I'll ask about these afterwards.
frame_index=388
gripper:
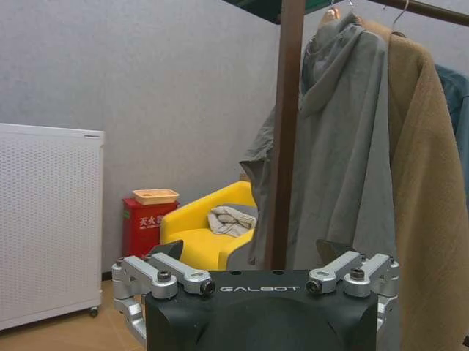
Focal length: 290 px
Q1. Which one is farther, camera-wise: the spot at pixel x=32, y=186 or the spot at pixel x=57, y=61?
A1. spot at pixel x=57, y=61

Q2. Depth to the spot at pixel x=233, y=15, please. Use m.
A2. 2.13

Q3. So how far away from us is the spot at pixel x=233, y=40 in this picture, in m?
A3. 2.16

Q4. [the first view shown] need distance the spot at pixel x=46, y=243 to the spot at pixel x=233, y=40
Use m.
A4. 1.80

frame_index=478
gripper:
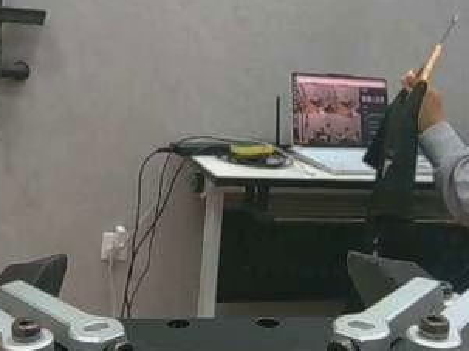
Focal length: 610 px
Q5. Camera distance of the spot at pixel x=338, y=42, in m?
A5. 2.07

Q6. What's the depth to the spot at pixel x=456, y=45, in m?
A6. 2.17

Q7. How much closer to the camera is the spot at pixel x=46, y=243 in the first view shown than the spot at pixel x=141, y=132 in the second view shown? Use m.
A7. 0.53

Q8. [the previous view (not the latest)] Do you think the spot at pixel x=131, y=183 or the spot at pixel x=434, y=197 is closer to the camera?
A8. spot at pixel x=434, y=197

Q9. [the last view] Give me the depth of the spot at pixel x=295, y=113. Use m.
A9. 1.84

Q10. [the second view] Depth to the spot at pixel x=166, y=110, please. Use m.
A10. 1.94

